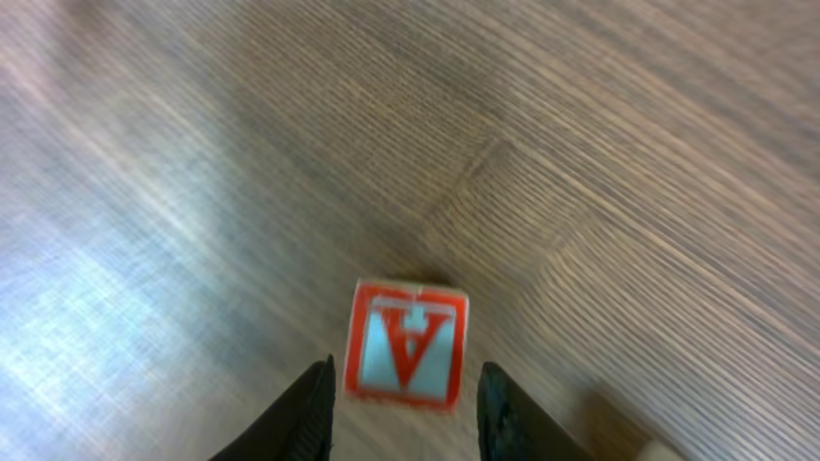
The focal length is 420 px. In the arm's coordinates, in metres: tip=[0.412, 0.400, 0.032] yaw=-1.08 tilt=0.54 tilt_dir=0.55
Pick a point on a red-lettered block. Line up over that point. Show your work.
Red-lettered block: pixel (408, 320)
Going straight down, the gripper lands at: (406, 371)
Offset right in the picture ≈ 0.001 m
Offset up in the picture ≈ 0.012 m
Picture right, in the arm's axes = (cos(yaw), sin(yaw)) = (cos(-1.08), sin(-1.08)) = (0.471, -0.882)
Picture up, in the arm's axes = (-sin(yaw), cos(yaw)) = (0.882, 0.471)
Move = offset right × picture right + offset up × picture up = 0.001 × (0.471, -0.882) + 0.012 × (0.882, 0.471) = (0.011, 0.005) m
Goal = tip + move = (0.412, 0.400) + (0.011, 0.005) = (0.423, 0.405) m
Length of the move = √(0.011² + 0.005²) = 0.012 m
Lined up to begin with (within 0.02 m)? 0.012 < 0.02, so yes
